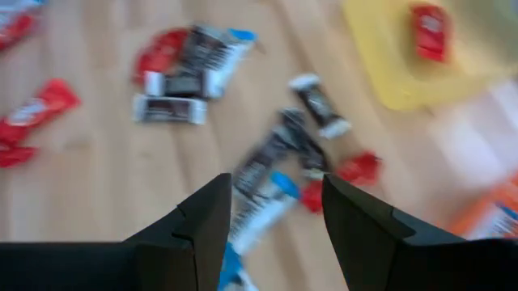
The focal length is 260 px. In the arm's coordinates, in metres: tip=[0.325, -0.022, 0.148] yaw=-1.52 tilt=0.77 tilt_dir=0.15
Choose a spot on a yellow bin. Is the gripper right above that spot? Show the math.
Yellow bin: pixel (482, 18)
Spot straight below the gripper: (283, 226)
Offset right in the image ≈ 0.217 m
Offset up in the image ≈ 0.206 m
Image right, in the arm's axes = (cos(yaw), sin(yaw)) = (cos(-1.52), sin(-1.52)) = (0.051, -0.999)
Image up, in the arm's axes = (-sin(yaw), cos(yaw)) = (0.999, 0.051)
Move = offset right × image right + offset up × image up = 0.217 × (0.051, -0.999) + 0.206 × (0.999, 0.051) = (0.217, -0.206) m
Target = tip + move = (0.325, -0.022) + (0.217, -0.206) = (0.542, -0.228) m
Length of the move = √(0.217² + (-0.206)²) = 0.299 m
Lined up (within 0.02 m)? 0.299 ≥ 0.02, so no
